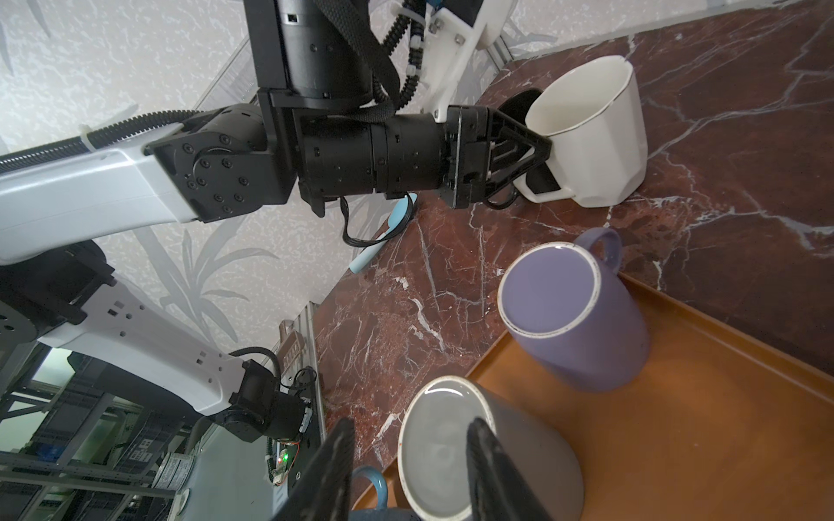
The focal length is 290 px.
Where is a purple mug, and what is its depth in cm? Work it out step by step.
Pixel: (569, 311)
Opposite edges: (550, 242), (593, 391)
Size in pixels = √((593 − 550)² + (391 − 242)²) = 155 px
Physical size ≈ 11.2 cm
Distance from the camera = focal length × physical size ÷ size in pixels = 290 × 11.2 ÷ 155 = 21.0 cm
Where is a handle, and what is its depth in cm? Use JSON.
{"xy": [597, 234], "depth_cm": 23.2}
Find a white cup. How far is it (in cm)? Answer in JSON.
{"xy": [606, 156], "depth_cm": 25.2}
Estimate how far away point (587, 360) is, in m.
0.200
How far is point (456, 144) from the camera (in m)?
0.214
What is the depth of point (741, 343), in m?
0.186
